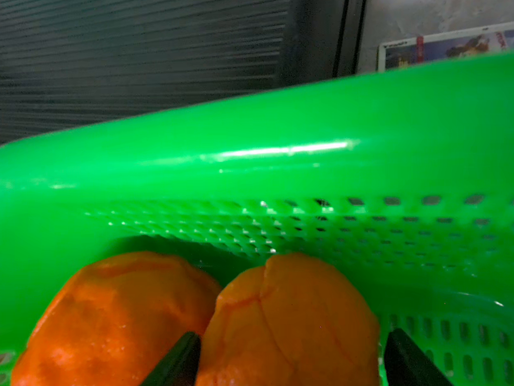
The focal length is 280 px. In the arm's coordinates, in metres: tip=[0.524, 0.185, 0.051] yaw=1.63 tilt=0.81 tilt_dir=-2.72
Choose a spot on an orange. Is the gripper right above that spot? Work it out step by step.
Orange: pixel (288, 362)
Where the gripper would land: (288, 345)
Gap right in the image ≈ 0.008 m
Gap up in the image ≈ 0.002 m
Image right, in the arm's axes = (cos(yaw), sin(yaw)) = (cos(1.63), sin(1.63)) = (-0.059, 0.998)
Image up, in the arm's axes = (-sin(yaw), cos(yaw)) = (-0.998, -0.059)
Move = gap right × image right + gap up × image up = 0.008 × (-0.059, 0.998) + 0.002 × (-0.998, -0.059) = (-0.002, 0.008) m
New position = tip + move = (0.524, 0.185) + (-0.002, 0.008) = (0.522, 0.193) m
Distance to move = √((-0.002)² + 0.008²) = 0.008 m
Lined up (within 0.02 m)? 0.008 < 0.02, so yes
